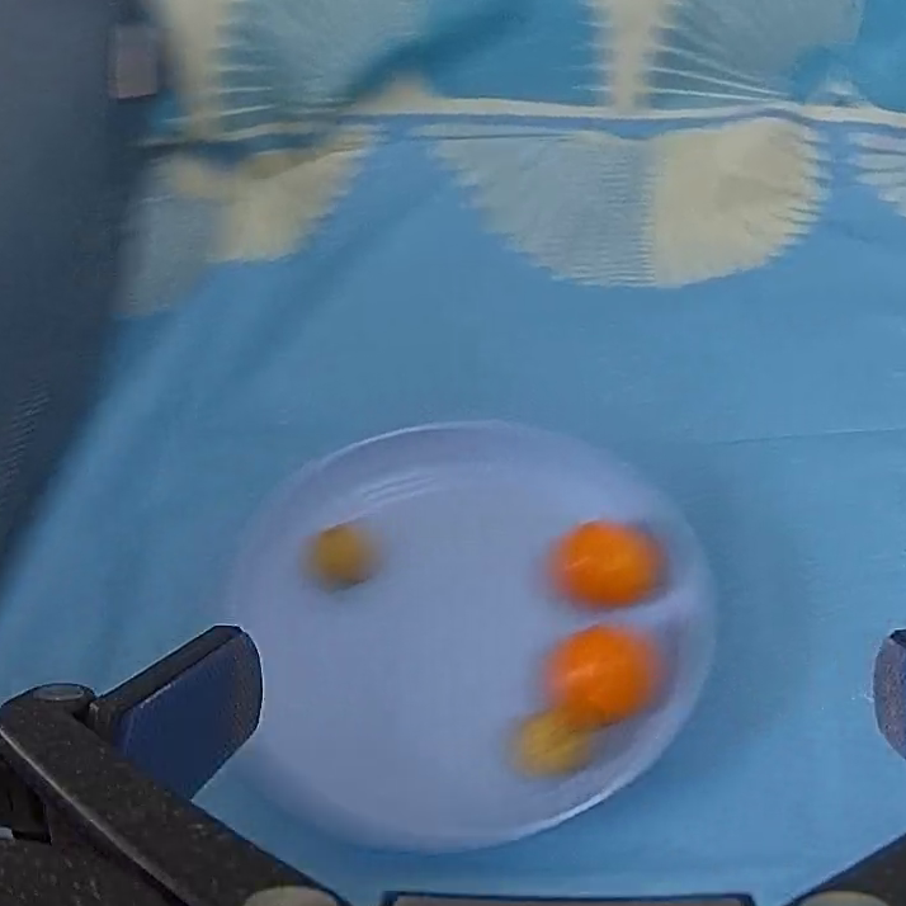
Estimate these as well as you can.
If only the left half of the picture were blacked out, would the small orange fruit located at x=603, y=669 be mostly blacked out too?
no
Facing the lens head-on, would the small orange fruit located at x=603, y=669 be off to your right or left?
left
